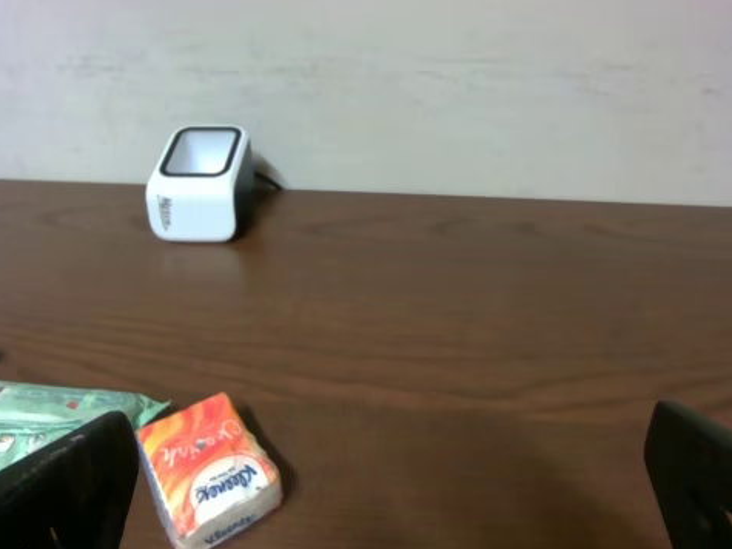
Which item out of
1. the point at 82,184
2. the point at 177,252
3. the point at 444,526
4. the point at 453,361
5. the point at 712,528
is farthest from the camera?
the point at 82,184

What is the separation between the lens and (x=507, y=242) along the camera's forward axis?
495mm

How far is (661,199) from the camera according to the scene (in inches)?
22.38

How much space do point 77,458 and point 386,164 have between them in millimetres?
545

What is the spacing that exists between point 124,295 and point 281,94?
283 mm

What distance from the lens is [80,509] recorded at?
0.077 m

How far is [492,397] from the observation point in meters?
0.321

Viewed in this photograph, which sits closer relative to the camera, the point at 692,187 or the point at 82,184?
the point at 692,187

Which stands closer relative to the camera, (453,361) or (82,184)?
(453,361)

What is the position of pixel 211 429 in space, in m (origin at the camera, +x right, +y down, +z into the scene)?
(-0.081, 0.081, 0.265)

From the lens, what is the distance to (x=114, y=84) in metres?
0.592

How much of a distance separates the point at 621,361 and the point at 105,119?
0.619 m

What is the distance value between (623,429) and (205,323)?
0.995 ft

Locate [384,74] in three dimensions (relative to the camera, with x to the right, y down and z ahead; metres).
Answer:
(0.021, -0.218, 0.543)

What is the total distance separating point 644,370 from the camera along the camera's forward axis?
33.6 cm

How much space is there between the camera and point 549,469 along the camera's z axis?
27.4 cm

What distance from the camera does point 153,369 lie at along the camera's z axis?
35.3 cm

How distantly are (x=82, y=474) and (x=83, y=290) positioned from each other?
414 millimetres

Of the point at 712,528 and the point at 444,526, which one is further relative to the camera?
the point at 444,526

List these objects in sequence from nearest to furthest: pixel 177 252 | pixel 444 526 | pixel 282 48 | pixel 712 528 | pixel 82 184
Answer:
pixel 712 528, pixel 444 526, pixel 177 252, pixel 282 48, pixel 82 184

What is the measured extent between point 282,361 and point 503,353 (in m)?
0.157

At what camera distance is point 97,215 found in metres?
0.575

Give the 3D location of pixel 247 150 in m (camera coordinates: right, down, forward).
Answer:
(-0.124, -0.130, 0.529)
